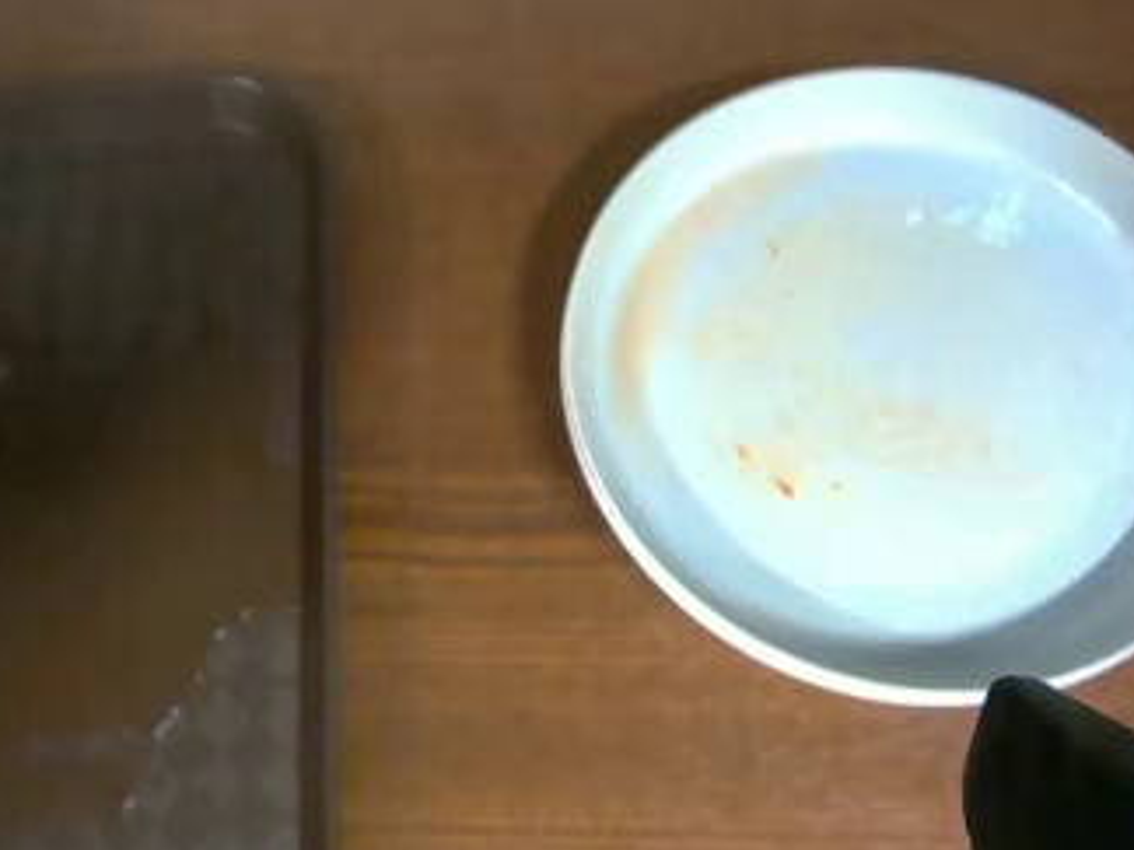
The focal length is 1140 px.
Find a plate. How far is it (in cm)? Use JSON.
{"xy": [915, 372], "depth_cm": 33.3}
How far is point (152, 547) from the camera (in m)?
0.338
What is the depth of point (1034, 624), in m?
0.303
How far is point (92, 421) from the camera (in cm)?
35.7
